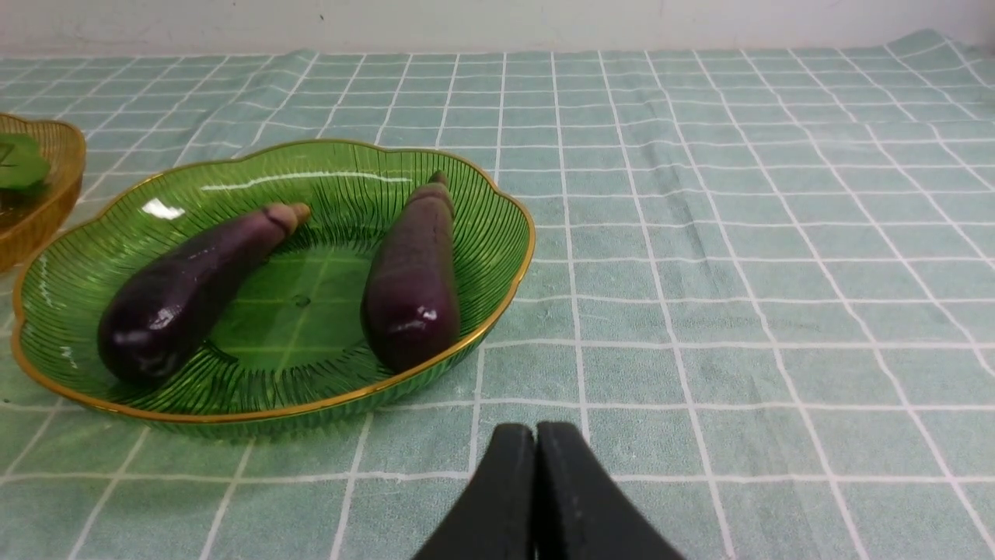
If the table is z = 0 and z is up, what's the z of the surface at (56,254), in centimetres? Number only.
3.6
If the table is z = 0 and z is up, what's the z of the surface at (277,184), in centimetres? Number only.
2.6
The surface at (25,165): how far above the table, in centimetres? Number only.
2.9
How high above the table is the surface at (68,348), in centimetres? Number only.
1.7
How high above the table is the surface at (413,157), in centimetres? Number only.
3.3
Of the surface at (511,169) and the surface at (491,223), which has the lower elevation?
surface at (511,169)
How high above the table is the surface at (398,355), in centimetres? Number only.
2.8
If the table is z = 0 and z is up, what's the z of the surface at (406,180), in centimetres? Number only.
2.1
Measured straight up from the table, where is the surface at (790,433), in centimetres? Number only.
0.0
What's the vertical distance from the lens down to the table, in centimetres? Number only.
22.6
